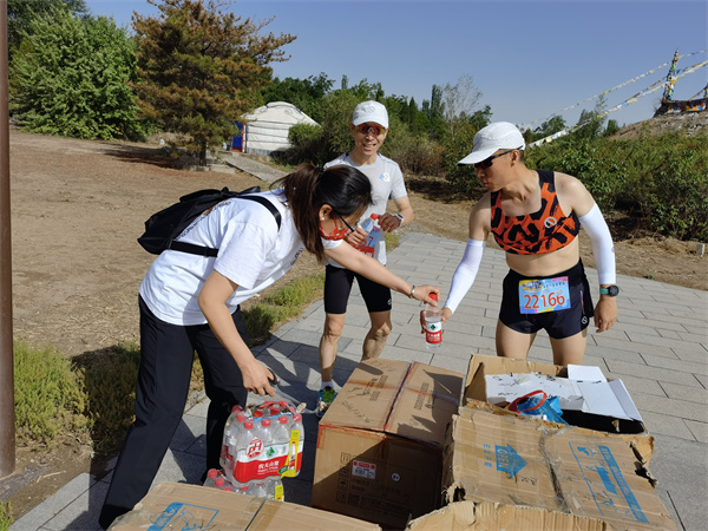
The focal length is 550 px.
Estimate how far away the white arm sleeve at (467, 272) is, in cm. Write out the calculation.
Edge pixels: (482, 241), (452, 314)
Actual size: about 28.1 cm
Apparent size = sqrt((482 - 452)^2 + (314 - 241)^2) = 79 px
Distance = focal length * actual size / apparent size = 550 * 28.1 / 79 = 195.6 cm
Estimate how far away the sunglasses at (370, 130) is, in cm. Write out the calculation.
Edge pixels: (354, 127), (386, 131)
Actual size: about 15.4 cm
Apparent size = sqrt((386 - 354)^2 + (131 - 127)^2) = 32 px
Distance = focal length * actual size / apparent size = 550 * 15.4 / 32 = 264.7 cm
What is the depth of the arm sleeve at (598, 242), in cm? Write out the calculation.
Edge pixels: (591, 208), (615, 284)
Actual size: about 28.7 cm
Apparent size = sqrt((615 - 591)^2 + (284 - 208)^2) = 80 px
Distance = focal length * actual size / apparent size = 550 * 28.7 / 80 = 197.3 cm
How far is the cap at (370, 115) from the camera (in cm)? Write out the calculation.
Edge pixels: (352, 116), (388, 116)
Actual size: about 17.8 cm
Apparent size = 388 - 352 = 36 px
Distance = focal length * actual size / apparent size = 550 * 17.8 / 36 = 271.9 cm
